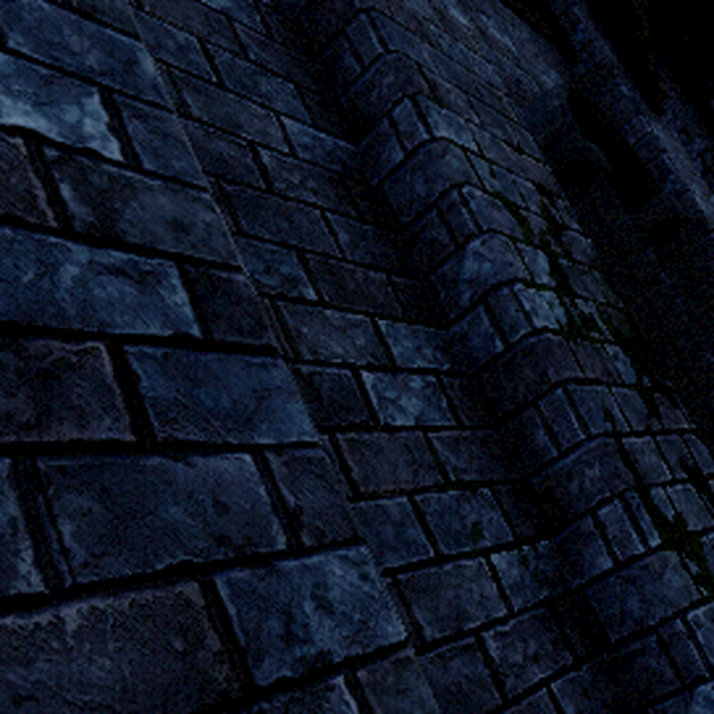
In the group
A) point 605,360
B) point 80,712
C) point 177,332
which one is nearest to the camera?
point 80,712

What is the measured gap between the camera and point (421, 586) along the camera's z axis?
1915 mm

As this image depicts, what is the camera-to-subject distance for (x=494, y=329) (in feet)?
8.51

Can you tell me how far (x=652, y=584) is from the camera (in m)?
2.19

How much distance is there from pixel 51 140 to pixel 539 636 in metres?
1.55

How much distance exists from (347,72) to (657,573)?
198 cm

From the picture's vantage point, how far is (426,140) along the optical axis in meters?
2.82

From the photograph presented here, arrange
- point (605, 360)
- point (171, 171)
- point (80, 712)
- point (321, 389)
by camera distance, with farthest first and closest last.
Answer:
point (605, 360)
point (321, 389)
point (171, 171)
point (80, 712)

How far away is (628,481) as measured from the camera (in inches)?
91.7

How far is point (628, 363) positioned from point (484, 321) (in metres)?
0.65

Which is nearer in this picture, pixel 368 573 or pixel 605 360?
pixel 368 573

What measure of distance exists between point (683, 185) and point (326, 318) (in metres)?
4.70

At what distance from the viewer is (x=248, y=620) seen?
3.87 ft

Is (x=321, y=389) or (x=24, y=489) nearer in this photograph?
(x=24, y=489)

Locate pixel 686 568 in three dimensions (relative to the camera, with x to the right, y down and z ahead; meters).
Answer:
(0.96, 0.62, 2.27)

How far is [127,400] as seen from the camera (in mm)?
1280

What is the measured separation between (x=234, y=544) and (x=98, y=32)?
1.07 metres

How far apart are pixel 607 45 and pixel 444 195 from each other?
193 inches

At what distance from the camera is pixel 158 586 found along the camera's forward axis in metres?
1.12

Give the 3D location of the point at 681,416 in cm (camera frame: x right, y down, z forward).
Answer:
(123, 22, 301)

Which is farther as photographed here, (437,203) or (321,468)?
(437,203)

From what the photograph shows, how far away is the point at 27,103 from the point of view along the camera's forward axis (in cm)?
152

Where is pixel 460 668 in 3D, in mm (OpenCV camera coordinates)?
(239, 709, 1839)
